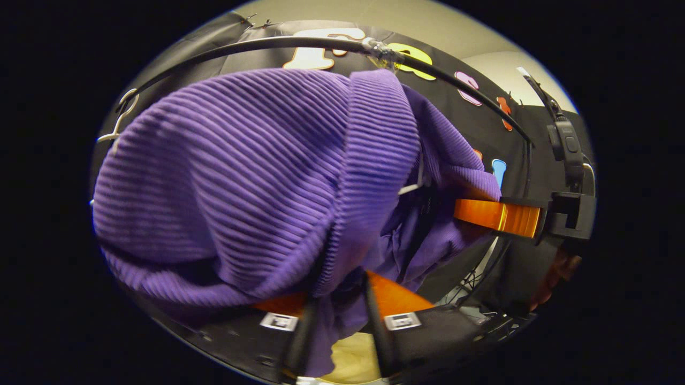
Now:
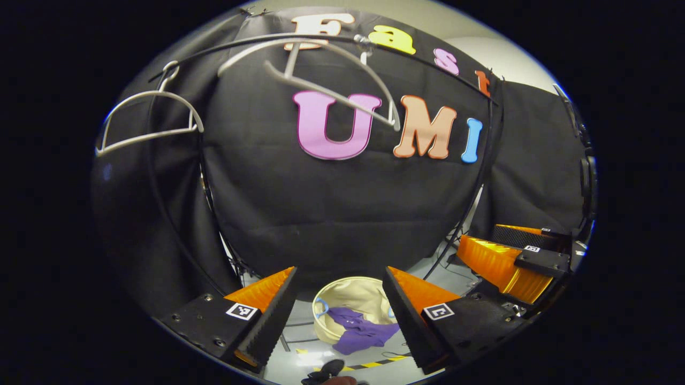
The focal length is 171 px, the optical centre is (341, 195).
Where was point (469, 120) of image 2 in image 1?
[493, 161]
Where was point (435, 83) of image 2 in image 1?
[459, 116]
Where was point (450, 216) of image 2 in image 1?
[465, 267]
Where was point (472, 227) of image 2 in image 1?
[485, 272]
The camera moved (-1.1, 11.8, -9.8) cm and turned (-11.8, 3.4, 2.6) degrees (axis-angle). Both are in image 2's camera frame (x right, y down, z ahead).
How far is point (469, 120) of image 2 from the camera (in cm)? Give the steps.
In image 1: (493, 161)
Lens distortion: too large to triangulate
Depth by eye ≈ 59.2 cm
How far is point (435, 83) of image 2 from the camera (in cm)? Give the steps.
In image 1: (459, 116)
Lens distortion: too large to triangulate
Depth by eye ≈ 50.7 cm
